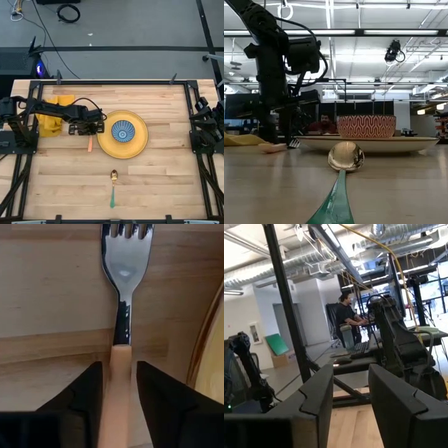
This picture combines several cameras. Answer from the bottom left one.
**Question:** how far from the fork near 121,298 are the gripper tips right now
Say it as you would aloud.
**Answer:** four centimetres

